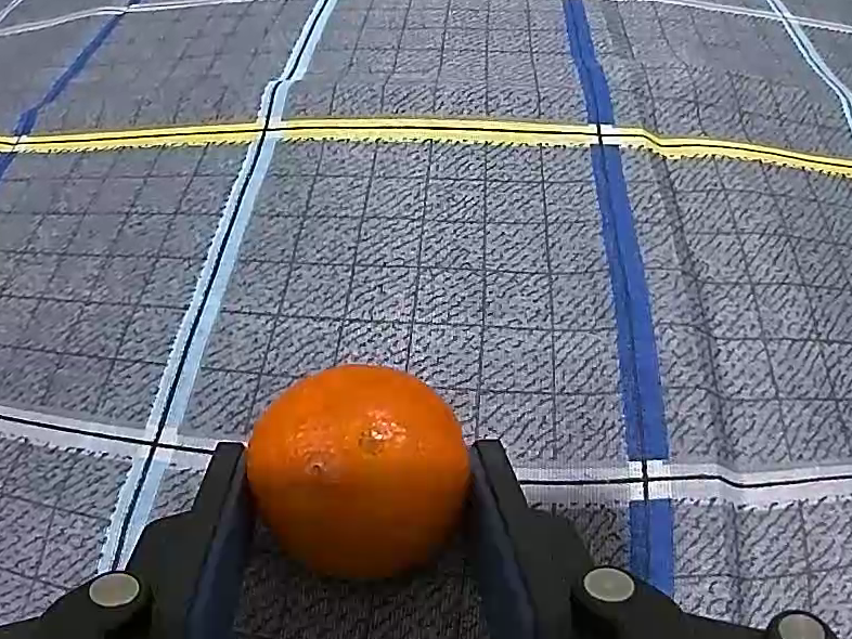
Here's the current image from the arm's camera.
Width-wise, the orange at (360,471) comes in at 1.4in.
